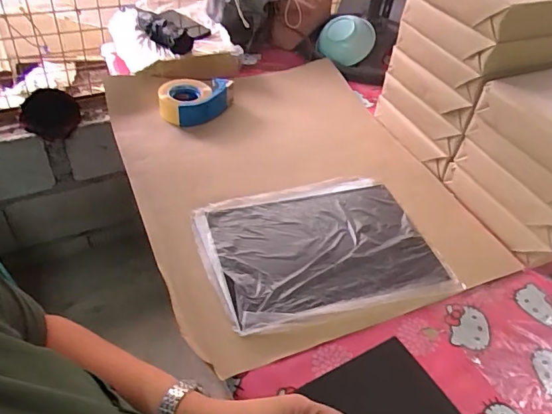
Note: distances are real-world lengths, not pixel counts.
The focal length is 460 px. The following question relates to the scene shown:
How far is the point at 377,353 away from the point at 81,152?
1067 millimetres

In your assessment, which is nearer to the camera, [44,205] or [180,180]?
[180,180]

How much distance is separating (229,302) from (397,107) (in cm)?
63.2

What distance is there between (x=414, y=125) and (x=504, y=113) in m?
0.236

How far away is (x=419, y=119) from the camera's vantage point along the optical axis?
3.307 feet

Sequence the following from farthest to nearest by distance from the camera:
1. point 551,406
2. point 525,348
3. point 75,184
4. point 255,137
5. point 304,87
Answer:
point 75,184
point 304,87
point 255,137
point 525,348
point 551,406

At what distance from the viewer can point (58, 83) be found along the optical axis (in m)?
1.267

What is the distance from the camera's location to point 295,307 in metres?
0.723

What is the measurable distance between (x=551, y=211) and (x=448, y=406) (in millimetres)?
374

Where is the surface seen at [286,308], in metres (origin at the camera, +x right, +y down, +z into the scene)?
(0.017, 0.158, 0.720)

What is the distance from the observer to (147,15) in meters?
1.138

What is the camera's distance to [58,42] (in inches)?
47.35

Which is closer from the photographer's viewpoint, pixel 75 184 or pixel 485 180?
pixel 485 180

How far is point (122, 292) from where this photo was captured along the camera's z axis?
1.368 metres

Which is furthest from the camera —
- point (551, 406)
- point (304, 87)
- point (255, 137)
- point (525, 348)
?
point (304, 87)

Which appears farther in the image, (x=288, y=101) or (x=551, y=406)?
(x=288, y=101)

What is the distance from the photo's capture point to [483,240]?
0.896 metres

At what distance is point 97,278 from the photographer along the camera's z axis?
55.87 inches

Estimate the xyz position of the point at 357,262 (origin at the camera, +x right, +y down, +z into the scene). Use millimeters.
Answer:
(141, 95, 794)

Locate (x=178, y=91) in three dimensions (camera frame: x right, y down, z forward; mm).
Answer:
(-217, -259, 1030)

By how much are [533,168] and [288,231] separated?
0.434 meters

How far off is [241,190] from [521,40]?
57.6 centimetres

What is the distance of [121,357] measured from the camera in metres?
0.426
